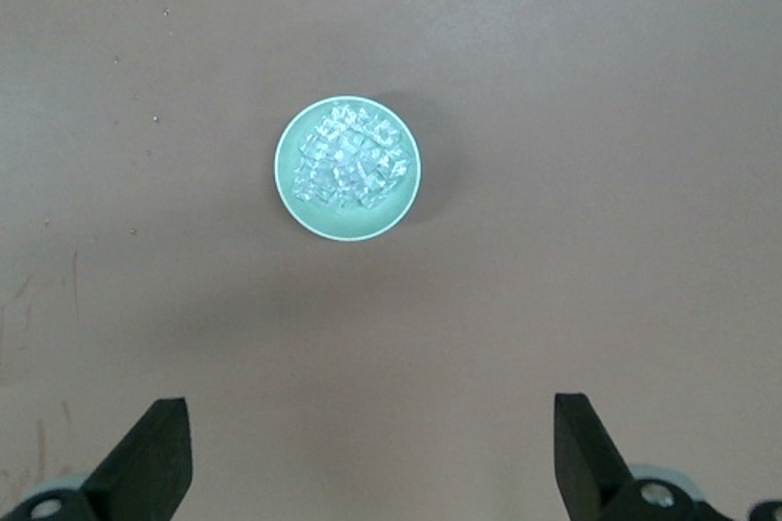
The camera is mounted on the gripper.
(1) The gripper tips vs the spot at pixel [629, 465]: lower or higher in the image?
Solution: higher
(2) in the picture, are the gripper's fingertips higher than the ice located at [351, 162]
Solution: no
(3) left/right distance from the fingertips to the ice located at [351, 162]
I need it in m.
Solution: left 0.044 meters
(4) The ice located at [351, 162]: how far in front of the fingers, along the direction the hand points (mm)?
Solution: 435 millimeters
